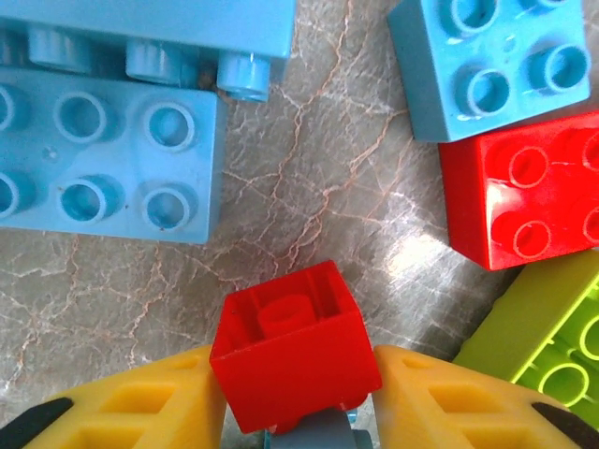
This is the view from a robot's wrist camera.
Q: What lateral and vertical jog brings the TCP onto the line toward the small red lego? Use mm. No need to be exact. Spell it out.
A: left by one millimetre, up by nineteen millimetres
